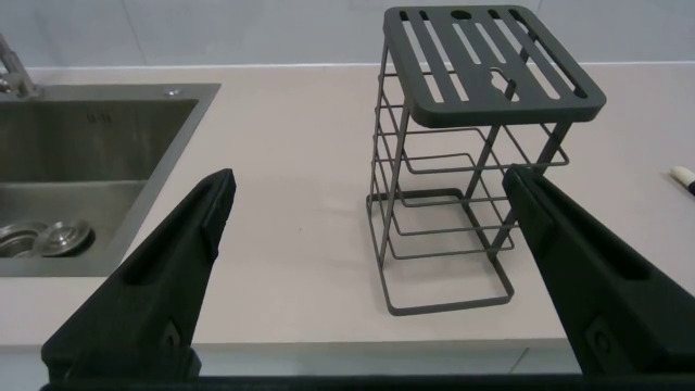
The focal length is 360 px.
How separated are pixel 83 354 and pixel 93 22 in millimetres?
818

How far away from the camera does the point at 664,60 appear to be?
2.424ft

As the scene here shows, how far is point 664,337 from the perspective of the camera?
6.5 cm

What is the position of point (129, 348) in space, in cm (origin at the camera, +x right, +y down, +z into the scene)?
(-3.9, 2.6, 6.4)

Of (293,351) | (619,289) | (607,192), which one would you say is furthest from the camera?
(607,192)

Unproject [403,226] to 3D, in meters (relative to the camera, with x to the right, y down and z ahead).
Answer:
(0.063, 0.027, 0.396)

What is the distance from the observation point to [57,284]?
346mm

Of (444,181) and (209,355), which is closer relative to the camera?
(209,355)

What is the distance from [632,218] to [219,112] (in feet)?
1.937

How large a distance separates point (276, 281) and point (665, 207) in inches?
18.18

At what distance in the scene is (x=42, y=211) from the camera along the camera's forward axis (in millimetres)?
645

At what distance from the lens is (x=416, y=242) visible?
1.245 feet

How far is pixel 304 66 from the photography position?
71.9 centimetres

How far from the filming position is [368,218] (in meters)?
0.404

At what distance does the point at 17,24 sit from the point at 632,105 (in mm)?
1114

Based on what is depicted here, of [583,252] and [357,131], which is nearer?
[583,252]

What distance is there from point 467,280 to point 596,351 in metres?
0.274

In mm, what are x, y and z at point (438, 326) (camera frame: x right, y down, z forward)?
(82, 110, 316)

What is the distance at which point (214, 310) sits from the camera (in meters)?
0.326

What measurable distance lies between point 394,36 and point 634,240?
35.1 centimetres

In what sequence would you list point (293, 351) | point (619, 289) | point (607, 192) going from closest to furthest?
1. point (619, 289)
2. point (293, 351)
3. point (607, 192)

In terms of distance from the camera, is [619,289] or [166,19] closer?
[619,289]

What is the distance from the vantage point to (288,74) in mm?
692
